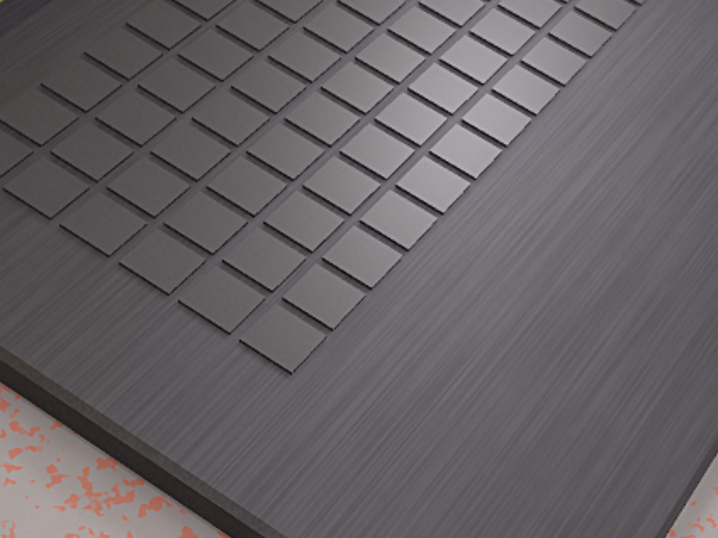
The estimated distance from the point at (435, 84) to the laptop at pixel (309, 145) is five centimetres.
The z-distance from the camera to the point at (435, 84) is fifty-one centimetres.
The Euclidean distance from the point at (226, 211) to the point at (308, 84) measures six centimetres.
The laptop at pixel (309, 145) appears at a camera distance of forty-eight centimetres.
